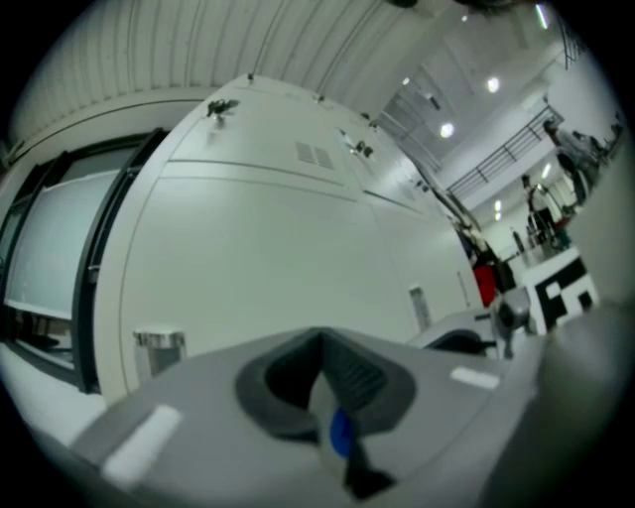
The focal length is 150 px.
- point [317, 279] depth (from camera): 5.5 inches
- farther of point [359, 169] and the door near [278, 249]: point [359, 169]
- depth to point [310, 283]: 5.3 inches
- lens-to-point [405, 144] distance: 146.7 inches
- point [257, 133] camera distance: 7.8 inches
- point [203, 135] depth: 5.9 inches
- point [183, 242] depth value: 3.8 inches
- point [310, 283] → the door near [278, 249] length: 1.7 inches
